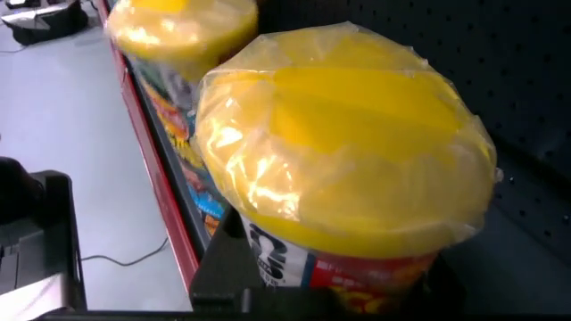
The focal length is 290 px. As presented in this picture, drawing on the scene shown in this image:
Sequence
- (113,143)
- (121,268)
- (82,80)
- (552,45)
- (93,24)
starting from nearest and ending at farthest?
(552,45) < (121,268) < (113,143) < (82,80) < (93,24)

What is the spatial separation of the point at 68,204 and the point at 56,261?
10.2 cm

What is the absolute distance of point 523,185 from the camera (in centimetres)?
28.9

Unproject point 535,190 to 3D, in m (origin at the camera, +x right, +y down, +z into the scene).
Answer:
(0.245, 0.029, 0.280)

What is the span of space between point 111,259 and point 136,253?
109mm

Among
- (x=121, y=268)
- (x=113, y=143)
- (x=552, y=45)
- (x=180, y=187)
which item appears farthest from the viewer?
(x=113, y=143)

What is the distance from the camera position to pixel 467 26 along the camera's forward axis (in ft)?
0.941

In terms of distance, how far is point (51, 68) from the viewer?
2.138 meters

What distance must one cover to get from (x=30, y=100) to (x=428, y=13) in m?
2.447

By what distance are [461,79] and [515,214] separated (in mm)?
152

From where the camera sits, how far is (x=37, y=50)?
7.659ft

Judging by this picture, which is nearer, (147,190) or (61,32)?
(147,190)

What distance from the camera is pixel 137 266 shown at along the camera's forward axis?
45.77 inches

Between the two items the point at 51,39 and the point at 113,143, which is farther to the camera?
the point at 51,39

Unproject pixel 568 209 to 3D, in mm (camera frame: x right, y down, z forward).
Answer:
(260, 45, 264)

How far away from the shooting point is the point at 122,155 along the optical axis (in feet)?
4.931

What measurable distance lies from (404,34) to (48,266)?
0.569 meters

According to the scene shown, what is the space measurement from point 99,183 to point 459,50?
1568mm

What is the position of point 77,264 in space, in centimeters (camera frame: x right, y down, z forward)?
(-30.7, 15.5, 42.9)

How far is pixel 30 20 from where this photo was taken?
2228mm

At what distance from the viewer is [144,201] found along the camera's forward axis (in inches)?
51.91

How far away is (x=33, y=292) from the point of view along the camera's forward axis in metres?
0.382
